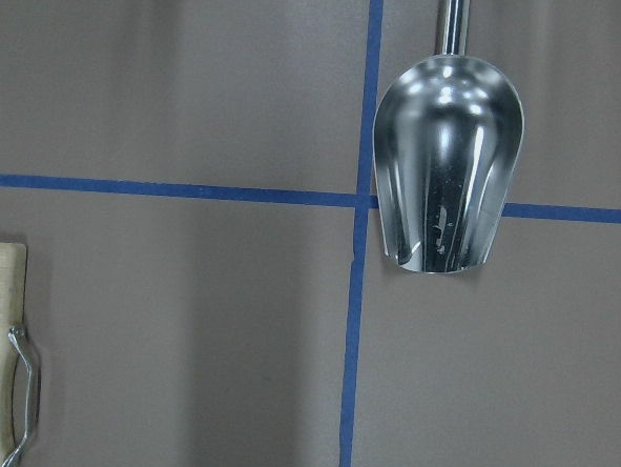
[INFO] camera range to the surface at 251,342: 37.1 cm
[INFO] camera range to the metal scoop @ 448,173: 32.7 cm
[INFO] camera range to the surface at 400,160: 33.3 cm
[INFO] camera range to the surface at 540,60: 34.8 cm
[INFO] camera range to the surface at 178,426: 37.7 cm
